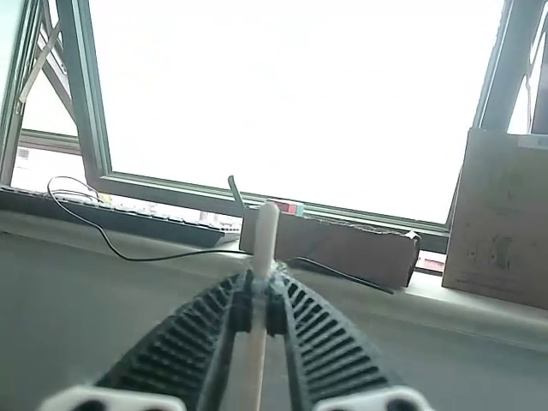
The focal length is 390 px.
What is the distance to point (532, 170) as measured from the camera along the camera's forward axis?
1.316ft

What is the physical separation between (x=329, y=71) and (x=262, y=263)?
1.998ft

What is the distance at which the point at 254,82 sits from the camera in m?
0.716

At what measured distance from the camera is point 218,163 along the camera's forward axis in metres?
0.811

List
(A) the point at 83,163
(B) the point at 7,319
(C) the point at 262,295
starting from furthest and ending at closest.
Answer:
(A) the point at 83,163 > (B) the point at 7,319 > (C) the point at 262,295

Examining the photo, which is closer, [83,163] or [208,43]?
[208,43]

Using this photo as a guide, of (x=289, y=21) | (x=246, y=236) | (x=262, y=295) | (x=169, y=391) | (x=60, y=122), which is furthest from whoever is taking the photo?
(x=60, y=122)

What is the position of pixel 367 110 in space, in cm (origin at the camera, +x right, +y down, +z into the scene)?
(14.9, -16.9, 68.4)

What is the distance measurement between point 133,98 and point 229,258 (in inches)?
20.94

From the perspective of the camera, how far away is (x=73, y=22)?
74.3 cm

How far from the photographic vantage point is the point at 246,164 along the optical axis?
0.794m

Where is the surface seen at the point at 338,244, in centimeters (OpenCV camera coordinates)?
(5.5, 3.8, 38.3)

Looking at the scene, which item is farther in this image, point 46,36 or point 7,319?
point 46,36

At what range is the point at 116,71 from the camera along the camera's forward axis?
78.8cm

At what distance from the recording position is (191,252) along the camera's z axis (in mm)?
438

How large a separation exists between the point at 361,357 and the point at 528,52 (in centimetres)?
65.0

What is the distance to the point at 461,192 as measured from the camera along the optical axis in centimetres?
42.3

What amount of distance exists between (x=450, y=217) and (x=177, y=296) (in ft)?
1.664

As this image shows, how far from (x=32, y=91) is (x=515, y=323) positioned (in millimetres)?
825

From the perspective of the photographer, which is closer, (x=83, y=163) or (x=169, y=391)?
(x=169, y=391)

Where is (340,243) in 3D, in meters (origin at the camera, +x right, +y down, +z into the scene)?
(0.056, 0.037, 0.382)

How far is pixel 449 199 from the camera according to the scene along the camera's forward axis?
71.3 cm

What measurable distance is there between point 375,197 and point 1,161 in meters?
0.665
